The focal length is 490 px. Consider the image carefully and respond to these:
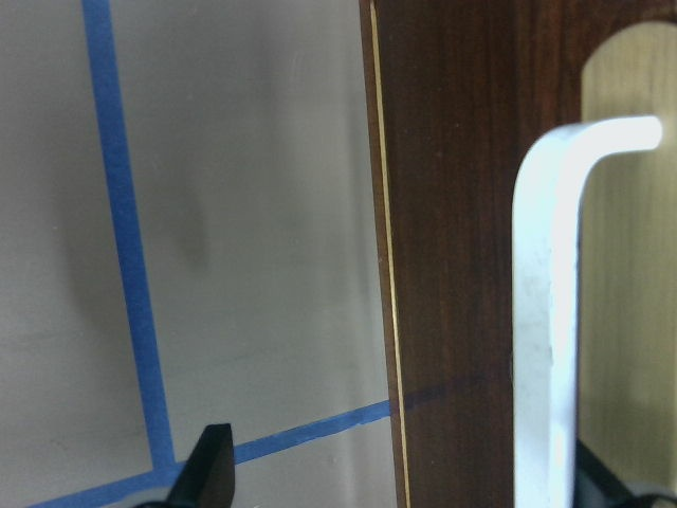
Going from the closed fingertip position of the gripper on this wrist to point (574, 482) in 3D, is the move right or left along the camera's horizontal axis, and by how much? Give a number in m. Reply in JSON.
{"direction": "right", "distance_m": 0.045}

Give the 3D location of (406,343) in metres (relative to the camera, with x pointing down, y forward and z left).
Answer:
(0.045, 0.255, -0.034)

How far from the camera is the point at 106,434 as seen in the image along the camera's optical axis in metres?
0.22

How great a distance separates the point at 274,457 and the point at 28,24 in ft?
0.73

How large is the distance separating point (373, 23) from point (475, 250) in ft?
0.40

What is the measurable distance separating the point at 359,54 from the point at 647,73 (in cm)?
15.8

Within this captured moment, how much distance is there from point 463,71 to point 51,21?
0.528ft

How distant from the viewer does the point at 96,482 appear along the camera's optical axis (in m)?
0.22

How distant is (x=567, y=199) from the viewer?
0.11 m

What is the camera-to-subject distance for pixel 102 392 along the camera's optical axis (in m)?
0.21

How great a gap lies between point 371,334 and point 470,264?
90mm

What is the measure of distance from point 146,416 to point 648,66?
22.8cm

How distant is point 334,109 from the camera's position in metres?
0.25

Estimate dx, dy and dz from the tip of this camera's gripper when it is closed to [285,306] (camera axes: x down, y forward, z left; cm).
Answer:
(-3.2, 8.6, 4.1)

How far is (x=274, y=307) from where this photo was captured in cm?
24.4

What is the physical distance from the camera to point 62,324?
205 mm

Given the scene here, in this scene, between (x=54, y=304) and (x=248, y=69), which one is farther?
(x=248, y=69)

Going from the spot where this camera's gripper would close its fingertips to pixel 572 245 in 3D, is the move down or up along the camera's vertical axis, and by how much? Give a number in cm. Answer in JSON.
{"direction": "up", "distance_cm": 6.0}

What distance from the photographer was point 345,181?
0.25 meters

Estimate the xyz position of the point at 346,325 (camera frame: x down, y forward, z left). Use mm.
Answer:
(37, 263, -3)

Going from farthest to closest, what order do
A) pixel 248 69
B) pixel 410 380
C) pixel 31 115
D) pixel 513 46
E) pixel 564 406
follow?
pixel 410 380 → pixel 248 69 → pixel 31 115 → pixel 513 46 → pixel 564 406

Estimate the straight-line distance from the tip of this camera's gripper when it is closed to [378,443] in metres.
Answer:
0.13

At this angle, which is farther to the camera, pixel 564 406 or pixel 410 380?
pixel 410 380

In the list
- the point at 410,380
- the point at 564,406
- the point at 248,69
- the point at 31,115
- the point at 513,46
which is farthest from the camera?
the point at 410,380

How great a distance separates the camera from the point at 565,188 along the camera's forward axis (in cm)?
11.3

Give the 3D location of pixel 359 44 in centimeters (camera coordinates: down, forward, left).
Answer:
(-10.7, 24.8, -0.9)

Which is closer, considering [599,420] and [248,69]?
[599,420]
